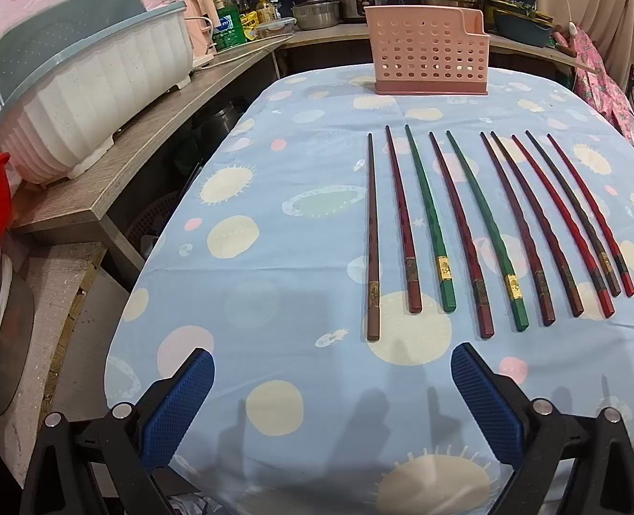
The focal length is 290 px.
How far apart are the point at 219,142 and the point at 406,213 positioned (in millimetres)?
629

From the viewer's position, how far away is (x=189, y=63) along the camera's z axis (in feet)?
1.463

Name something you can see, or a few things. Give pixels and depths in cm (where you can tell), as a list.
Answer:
- white dish rack (93, 98)
- wooden counter (150, 145): 29.8 cm
- pink perforated utensil holder (429, 53): 32.1 cm
- blue spotted tablecloth (282, 287): 20.3 cm

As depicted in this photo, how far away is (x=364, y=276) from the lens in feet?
0.643

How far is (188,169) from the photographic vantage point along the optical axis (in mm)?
701

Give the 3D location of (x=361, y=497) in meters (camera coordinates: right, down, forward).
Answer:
(0.021, 0.122, 0.109)

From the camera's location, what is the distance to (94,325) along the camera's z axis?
0.960 feet

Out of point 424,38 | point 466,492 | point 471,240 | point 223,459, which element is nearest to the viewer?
point 466,492

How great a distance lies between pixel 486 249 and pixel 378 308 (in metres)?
0.095

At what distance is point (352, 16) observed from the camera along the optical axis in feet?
2.734

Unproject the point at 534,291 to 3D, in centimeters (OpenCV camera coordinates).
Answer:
(14.8, 2.3, 15.7)

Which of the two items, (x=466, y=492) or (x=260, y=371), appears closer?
(x=466, y=492)

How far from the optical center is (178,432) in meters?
0.076

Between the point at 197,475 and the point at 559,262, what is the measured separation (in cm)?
28.5

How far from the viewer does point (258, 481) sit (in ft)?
0.402

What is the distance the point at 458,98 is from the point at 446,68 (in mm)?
50

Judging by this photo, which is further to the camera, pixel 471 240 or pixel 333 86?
pixel 333 86

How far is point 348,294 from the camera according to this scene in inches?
7.46
